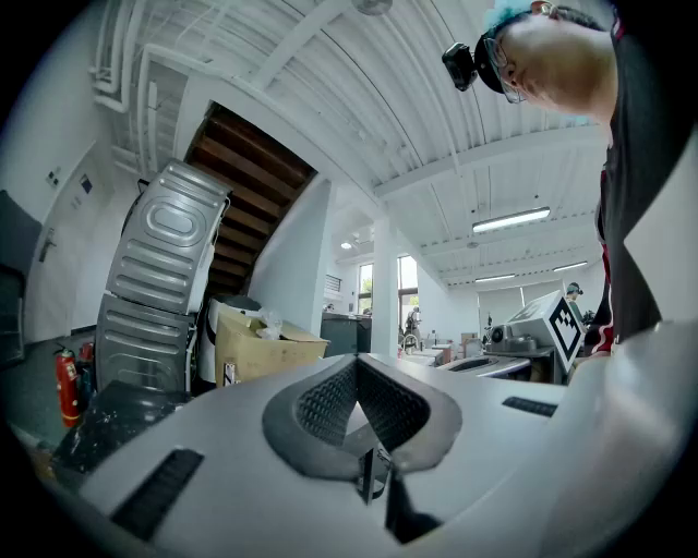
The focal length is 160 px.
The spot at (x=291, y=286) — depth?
158.6 centimeters
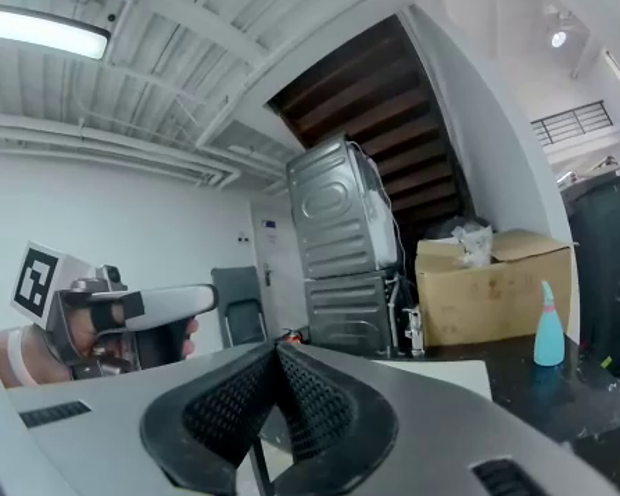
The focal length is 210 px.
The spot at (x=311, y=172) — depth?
132.1 centimeters
